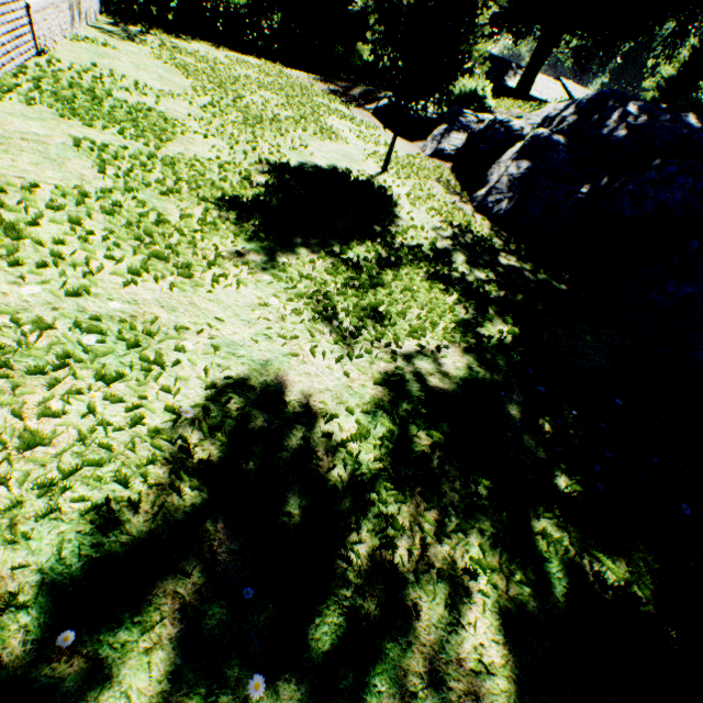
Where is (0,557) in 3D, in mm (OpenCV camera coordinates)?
(-1517, 890, 1520)

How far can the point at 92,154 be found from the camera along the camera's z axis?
170 inches

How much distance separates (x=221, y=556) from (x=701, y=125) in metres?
12.1

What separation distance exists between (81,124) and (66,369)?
16.6 ft

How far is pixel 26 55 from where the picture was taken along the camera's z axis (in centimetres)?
653

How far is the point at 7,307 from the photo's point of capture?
2.32 metres

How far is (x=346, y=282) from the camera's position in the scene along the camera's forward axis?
168 inches

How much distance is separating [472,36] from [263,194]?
582 cm

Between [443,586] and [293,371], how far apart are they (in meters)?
1.86

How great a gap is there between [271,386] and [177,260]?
1.71 meters

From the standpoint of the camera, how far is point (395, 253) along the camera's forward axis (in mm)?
5406

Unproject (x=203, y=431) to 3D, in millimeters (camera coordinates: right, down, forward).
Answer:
(-958, 516, 2279)

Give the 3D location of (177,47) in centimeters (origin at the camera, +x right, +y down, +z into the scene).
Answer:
(-607, -1058, 1225)

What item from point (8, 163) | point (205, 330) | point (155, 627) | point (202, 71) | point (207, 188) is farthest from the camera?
point (202, 71)

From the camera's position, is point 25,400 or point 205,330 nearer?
point 25,400

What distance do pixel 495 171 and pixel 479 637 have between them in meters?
9.64

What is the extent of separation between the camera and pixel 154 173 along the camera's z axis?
470 centimetres

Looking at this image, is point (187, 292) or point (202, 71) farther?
point (202, 71)

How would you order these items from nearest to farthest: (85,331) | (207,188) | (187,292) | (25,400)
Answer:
(25,400) < (85,331) < (187,292) < (207,188)

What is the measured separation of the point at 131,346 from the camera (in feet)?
8.22

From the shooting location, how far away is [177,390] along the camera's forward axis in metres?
2.41

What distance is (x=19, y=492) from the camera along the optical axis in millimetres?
1688

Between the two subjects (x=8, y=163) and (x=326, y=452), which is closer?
(x=326, y=452)
